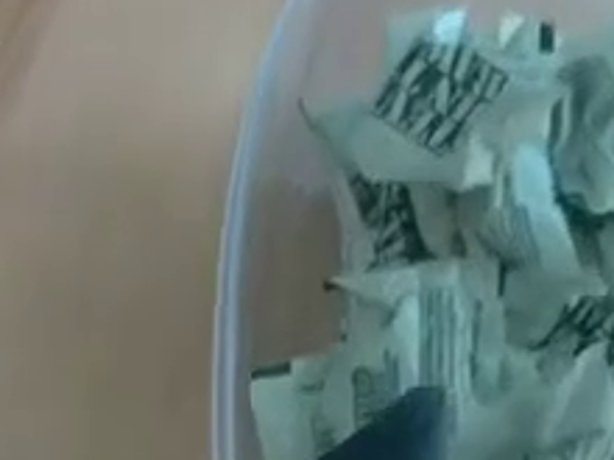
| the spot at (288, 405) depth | 13.4 centimetres. |
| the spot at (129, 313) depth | 18.3 centimetres. |
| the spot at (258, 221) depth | 19.2 centimetres. |
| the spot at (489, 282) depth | 13.8 centimetres. |
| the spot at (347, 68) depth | 21.1 centimetres. |
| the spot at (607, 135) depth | 14.6 centimetres. |
